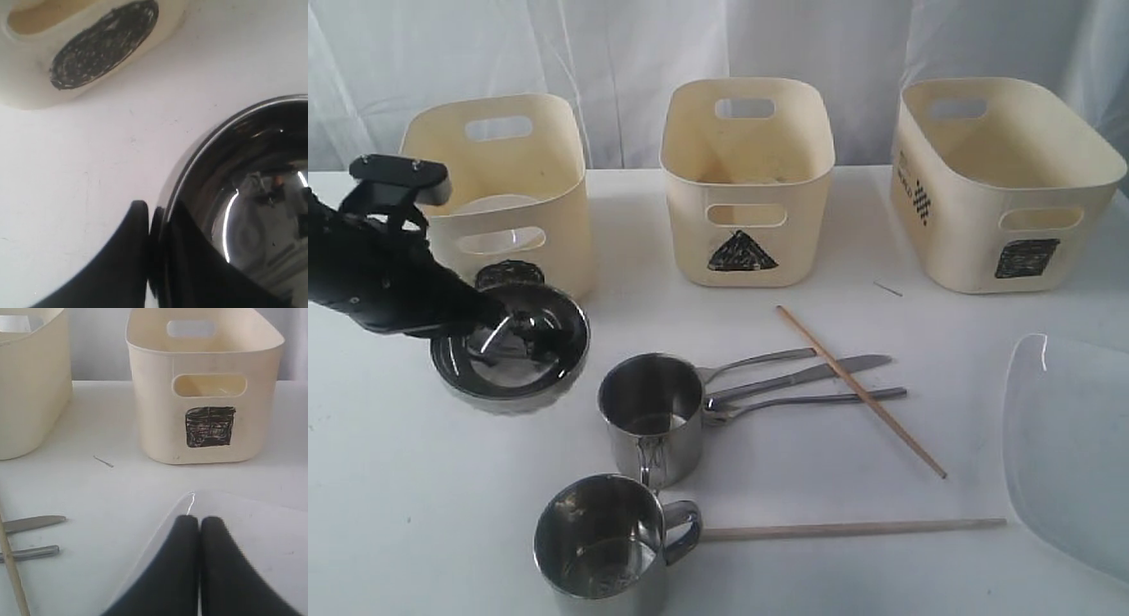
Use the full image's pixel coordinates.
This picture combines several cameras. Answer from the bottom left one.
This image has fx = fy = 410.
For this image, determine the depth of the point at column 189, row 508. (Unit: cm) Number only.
39.0
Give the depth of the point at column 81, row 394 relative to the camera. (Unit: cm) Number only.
64.3
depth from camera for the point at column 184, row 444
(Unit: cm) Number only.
44.1
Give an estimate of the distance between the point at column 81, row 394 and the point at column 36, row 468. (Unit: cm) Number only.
20.5
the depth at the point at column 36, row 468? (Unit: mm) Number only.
472
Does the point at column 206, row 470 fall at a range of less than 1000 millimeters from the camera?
yes
